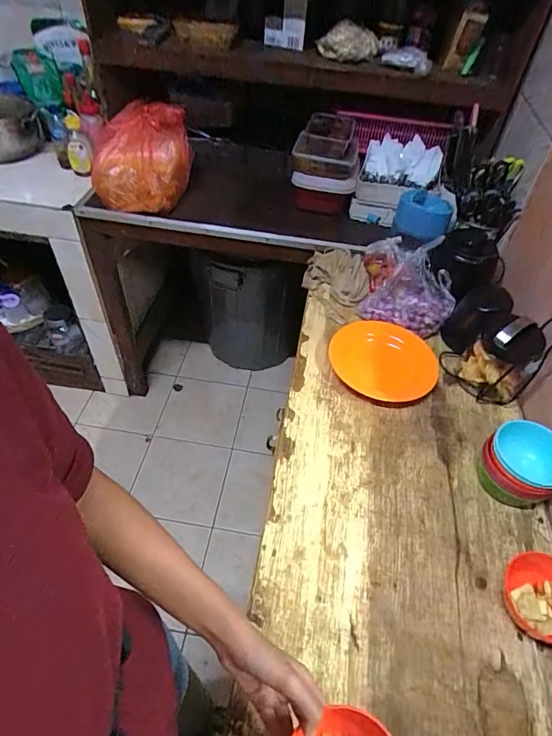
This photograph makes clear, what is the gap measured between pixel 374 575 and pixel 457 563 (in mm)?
127

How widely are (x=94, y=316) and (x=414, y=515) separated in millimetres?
1139

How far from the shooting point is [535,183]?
0.88m

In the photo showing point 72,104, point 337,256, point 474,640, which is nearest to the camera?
point 474,640

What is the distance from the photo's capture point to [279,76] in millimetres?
1070

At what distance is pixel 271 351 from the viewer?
163.7 centimetres

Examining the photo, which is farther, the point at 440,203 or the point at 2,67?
the point at 2,67

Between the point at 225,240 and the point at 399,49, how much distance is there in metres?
0.60

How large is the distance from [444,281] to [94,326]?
1.07 m

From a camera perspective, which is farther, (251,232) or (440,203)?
(251,232)

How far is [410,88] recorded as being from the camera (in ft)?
3.39

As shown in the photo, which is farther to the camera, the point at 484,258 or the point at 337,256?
the point at 337,256

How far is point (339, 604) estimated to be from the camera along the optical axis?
0.59 meters

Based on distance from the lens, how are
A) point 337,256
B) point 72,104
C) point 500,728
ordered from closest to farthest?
point 500,728 → point 337,256 → point 72,104

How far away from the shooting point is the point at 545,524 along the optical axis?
68.6cm

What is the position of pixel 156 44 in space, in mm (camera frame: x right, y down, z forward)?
(-301, -815, 1106)

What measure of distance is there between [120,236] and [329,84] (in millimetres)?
638

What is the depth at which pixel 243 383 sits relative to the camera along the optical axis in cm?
174.1

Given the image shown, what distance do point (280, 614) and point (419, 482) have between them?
303 millimetres

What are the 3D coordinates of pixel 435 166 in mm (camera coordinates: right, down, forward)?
(420, -531, 1155)

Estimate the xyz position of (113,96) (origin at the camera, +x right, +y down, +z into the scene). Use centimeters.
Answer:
(-43.4, -72.3, 117.0)

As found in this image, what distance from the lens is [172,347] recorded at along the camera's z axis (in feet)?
5.90

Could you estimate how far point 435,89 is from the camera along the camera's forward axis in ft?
3.31
